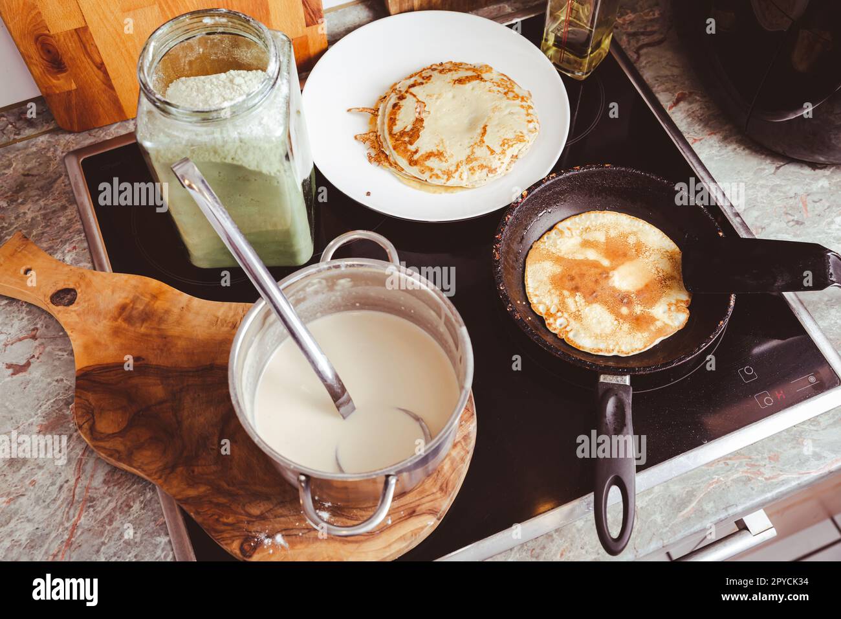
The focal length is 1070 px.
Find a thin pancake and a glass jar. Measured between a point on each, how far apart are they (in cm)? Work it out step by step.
Thin pancake: pixel (451, 125), depth: about 105.3 cm
Glass jar: pixel (231, 136), depth: about 86.0 cm
Offset across the image: about 18.7 cm
Depth offset = 105.3 - 86.0 = 19.3 cm
Straight-line distance = sqrt(offset across the image^2 + depth offset^2) = sqrt(18.7^2 + 19.3^2) = 26.9 cm
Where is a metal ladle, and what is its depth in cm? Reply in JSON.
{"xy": [270, 288], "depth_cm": 77.6}
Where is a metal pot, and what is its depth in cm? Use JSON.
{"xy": [336, 298], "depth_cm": 88.6}
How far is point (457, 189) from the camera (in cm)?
102.5
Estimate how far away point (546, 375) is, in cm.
96.6
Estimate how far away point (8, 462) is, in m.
0.927
